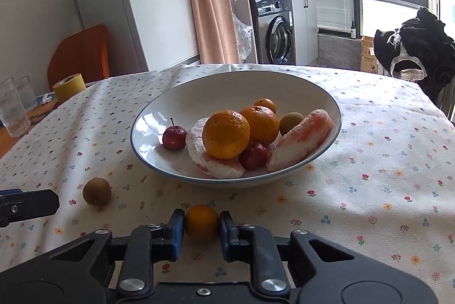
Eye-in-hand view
need width of the orange at (226, 132)
Roughly is fine.
Answer: approximately 4 centimeters
The orange at (226, 132) from the white bowl at (200, 97), distance? Roughly is fine.
Answer: approximately 13 centimeters
